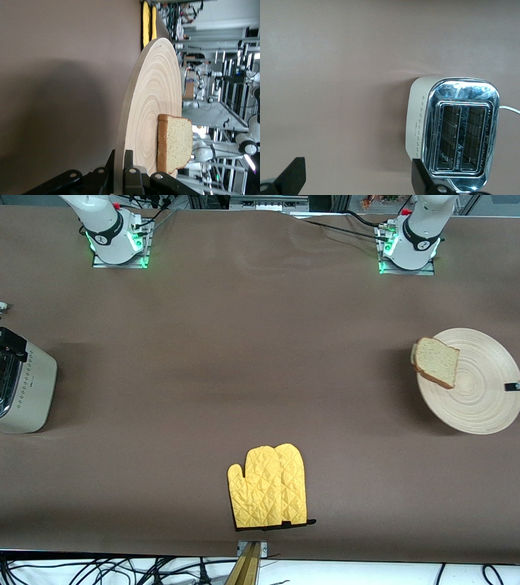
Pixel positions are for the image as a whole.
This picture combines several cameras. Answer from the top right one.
Prompt: My fingers vs the toaster at (455,133): how far apart, left to right? Use a full sentence.
Response: The arm's lateral step to align the jaws with the toaster at (455,133) is 19.0 centimeters to the right.

Prompt: would 40 centimeters of forward travel leave the gripper short of the toaster at (455,133)
Response: No

